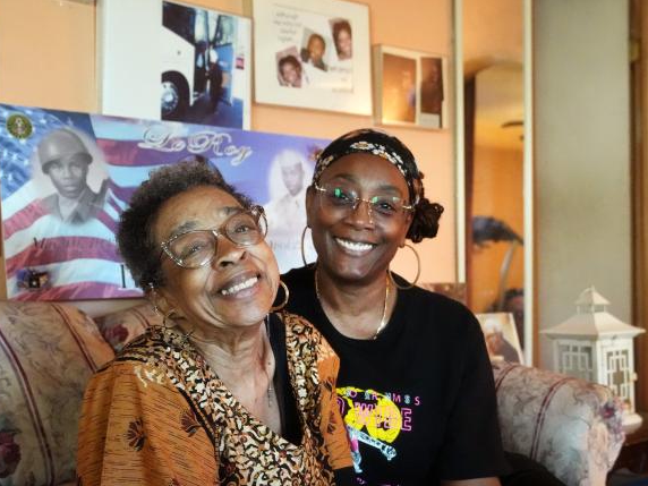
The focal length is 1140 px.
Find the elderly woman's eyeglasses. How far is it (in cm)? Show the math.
Pixel: (209, 238)
Edge pixels: (168, 255), (265, 220)
Span in pixels = √((265 − 168)² + (255 − 220)²) = 103 px
True span ≈ 13.2 cm
Depth = focal length × true span / span in pixels = 1140 × 13.2 / 103 = 146.1 cm
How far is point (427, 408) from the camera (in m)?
1.639
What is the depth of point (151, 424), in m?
1.350
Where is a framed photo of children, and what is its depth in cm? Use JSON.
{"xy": [309, 50], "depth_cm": 229.9}
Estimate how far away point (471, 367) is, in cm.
165.9
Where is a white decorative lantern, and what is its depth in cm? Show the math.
Pixel: (598, 349)
Edge pixels: (576, 299), (640, 423)
Span in pixels = √((640 − 576)² + (423 − 299)²) = 140 px
True span ≈ 29.2 cm
Depth = focal length × true span / span in pixels = 1140 × 29.2 / 140 = 237.8 cm
